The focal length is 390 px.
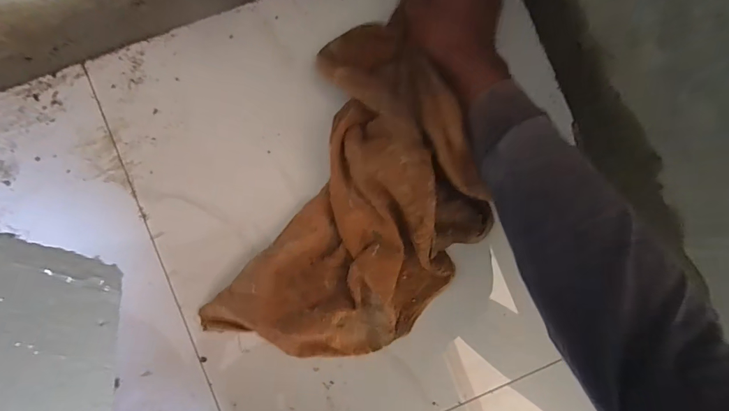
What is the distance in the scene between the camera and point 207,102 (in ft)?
1.399

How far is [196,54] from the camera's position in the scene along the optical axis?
430mm

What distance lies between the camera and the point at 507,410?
43.3 centimetres

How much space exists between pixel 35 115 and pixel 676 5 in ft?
1.971

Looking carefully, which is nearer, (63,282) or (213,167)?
(63,282)

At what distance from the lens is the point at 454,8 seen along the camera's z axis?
365 mm

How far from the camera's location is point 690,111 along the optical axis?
1.049ft

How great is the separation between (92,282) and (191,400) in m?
0.290

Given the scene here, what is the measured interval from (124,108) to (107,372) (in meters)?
0.337

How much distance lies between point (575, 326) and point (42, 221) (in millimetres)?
507

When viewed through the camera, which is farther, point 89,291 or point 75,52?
point 75,52

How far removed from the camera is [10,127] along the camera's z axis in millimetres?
417

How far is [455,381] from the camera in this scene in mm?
433

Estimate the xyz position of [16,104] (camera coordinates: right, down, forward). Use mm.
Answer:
(-370, -107, 418)

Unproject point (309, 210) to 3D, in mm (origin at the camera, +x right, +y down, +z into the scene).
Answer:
(-56, 5, 402)

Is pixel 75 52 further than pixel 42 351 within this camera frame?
Yes

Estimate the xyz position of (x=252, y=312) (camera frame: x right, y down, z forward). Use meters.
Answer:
(-0.110, 0.105, 0.387)

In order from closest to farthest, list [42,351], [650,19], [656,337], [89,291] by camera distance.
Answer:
[42,351] < [89,291] < [656,337] < [650,19]

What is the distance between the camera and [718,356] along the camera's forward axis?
20.3cm

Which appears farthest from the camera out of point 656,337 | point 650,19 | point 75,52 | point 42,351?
point 75,52

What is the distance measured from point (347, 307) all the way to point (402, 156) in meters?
0.164

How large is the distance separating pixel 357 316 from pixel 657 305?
0.257m

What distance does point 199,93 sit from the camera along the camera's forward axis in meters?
0.426
